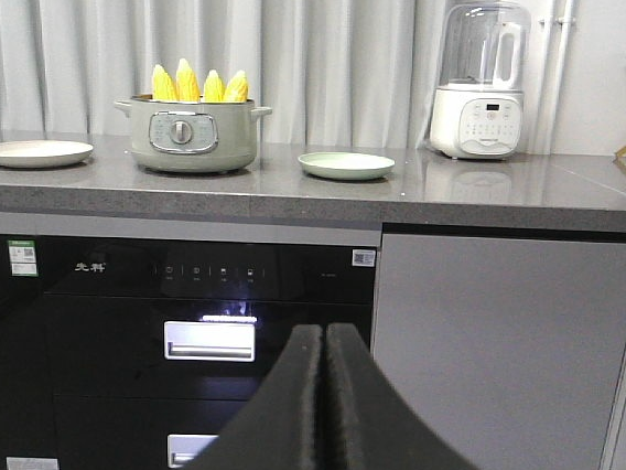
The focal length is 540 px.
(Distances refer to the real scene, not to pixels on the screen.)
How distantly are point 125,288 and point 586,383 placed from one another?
868 millimetres

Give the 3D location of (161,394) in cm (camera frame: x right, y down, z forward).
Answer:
(-28.5, 30.2, 105.1)

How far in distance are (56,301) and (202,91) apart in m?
0.703

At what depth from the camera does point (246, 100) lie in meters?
1.109

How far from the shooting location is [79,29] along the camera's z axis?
1476 mm

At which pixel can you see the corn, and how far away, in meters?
[211,88], 1.146 meters

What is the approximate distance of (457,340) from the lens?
100.2cm

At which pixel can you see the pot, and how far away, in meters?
(191,135), 0.981 meters

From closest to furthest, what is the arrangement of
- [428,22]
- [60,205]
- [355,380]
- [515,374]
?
1. [355,380]
2. [60,205]
3. [515,374]
4. [428,22]

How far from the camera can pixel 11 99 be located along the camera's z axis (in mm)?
1517

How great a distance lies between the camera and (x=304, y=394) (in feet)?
0.287

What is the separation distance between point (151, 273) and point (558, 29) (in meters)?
1.192

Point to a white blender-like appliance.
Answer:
(479, 82)

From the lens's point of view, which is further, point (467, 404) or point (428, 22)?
point (428, 22)

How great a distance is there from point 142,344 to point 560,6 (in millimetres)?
1297

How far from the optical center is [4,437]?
3.541ft

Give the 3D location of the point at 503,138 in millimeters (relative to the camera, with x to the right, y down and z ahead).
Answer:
(458, -232, 1304)

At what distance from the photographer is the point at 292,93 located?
148.6 centimetres

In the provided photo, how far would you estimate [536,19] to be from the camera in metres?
1.420
